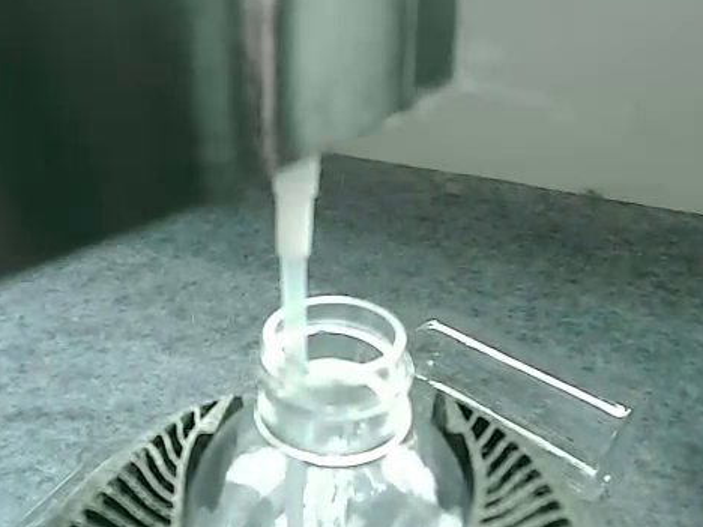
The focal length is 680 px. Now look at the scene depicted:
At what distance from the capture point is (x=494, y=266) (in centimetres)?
38.2

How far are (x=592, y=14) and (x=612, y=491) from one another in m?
0.273

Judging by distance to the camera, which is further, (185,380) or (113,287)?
(113,287)

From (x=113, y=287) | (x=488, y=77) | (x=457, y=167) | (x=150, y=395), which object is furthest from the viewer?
(x=457, y=167)

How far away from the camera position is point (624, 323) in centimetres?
34.1

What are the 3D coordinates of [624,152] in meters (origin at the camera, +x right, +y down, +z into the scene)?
(0.170, -0.069, 0.433)

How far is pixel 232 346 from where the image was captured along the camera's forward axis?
32.0 cm

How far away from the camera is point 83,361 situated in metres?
0.310

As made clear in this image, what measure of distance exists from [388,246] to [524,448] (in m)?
0.297

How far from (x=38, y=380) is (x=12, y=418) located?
2.3 centimetres

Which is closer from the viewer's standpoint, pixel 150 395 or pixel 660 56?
pixel 150 395

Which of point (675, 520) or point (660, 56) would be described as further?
point (660, 56)

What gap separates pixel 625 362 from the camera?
0.317 meters

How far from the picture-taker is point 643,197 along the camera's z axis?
1.458ft

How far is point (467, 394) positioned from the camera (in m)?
0.296

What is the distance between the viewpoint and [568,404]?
0.960 feet

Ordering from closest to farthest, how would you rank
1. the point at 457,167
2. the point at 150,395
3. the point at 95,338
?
the point at 150,395, the point at 95,338, the point at 457,167

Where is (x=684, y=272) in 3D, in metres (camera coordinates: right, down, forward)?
(0.182, 0.005, 0.379)

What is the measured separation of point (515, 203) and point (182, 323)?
0.230 m

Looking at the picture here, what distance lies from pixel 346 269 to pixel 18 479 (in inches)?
7.63

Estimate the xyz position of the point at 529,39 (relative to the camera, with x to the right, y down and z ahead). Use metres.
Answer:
(0.107, -0.135, 0.418)

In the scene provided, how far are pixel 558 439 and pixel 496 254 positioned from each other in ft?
0.456

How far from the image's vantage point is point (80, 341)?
1.054ft
